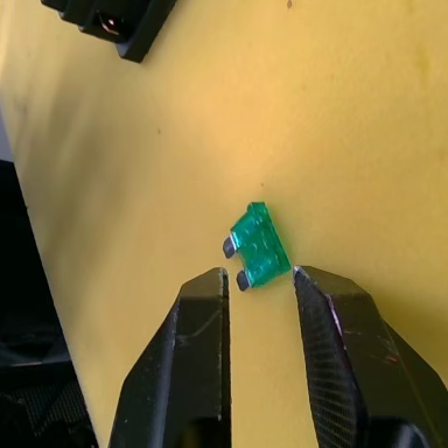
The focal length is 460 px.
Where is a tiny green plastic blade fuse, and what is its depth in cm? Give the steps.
Location: (260, 246)
Endpoints: (240, 217), (267, 283)
Size in the image = sqrt((267 - 240)**2 + (283 - 217)**2) = 71 px
Physical size ~ 1.8 cm
Depth = focal length * physical size / size in the image = 460 * 1.8 / 71 = 11.7 cm
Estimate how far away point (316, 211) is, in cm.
10.4
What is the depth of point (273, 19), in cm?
11.3
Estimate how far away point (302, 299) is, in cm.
10.1
